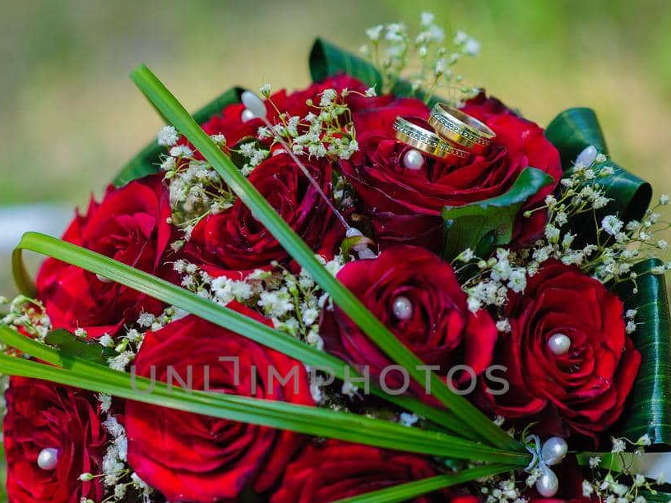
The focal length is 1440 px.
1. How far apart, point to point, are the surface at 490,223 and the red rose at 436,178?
Somewhere around 1.0 inches.
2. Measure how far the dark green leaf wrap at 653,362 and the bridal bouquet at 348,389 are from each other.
Looks like 4.1 inches.
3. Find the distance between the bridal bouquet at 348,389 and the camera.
Estimated at 18.1 inches.
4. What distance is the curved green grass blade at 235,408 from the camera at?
Somewhere near 17.5 inches.
